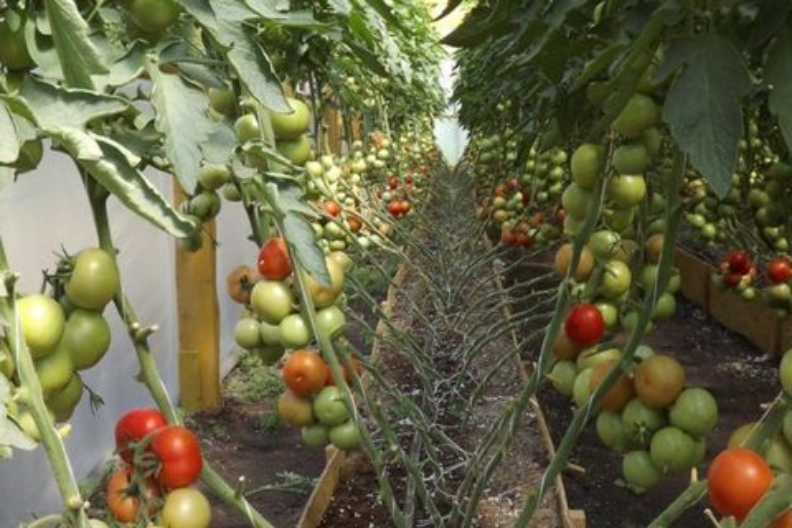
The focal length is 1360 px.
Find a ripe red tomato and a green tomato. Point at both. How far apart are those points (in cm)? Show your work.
Ripe red tomato: pixel (738, 480), depth ≈ 127.8 cm
Green tomato: pixel (40, 324), depth ≈ 124.9 cm
Gap in the image plane ≈ 66.4 cm
Depth gap = 127.8 - 124.9 = 2.9 cm
Total distance = √(gap in the image plane² + depth gap²) = √(66.4² + 2.9²) = 66.5 cm
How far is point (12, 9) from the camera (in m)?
1.202
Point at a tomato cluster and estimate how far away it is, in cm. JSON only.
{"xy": [317, 401], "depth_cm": 198.5}
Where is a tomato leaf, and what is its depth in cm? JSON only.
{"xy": [710, 109], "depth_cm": 125.0}
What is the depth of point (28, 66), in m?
1.228
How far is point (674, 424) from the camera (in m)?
1.633
